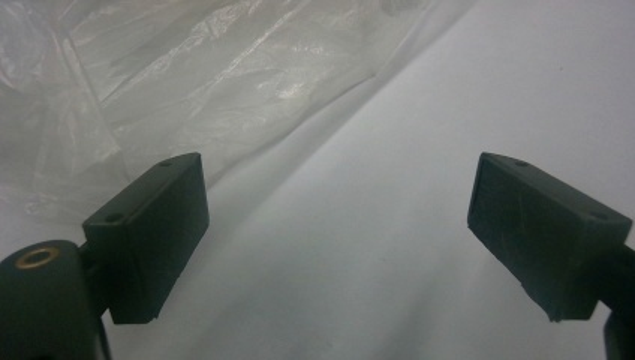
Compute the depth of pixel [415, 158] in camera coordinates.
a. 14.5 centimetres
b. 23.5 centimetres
a
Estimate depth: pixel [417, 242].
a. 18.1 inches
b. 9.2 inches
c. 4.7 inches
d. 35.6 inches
c
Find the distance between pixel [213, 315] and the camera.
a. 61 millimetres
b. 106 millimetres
b
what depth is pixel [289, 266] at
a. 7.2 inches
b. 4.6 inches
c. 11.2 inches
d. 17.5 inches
b
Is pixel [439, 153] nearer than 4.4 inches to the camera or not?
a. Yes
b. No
b
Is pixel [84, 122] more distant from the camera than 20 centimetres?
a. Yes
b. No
b
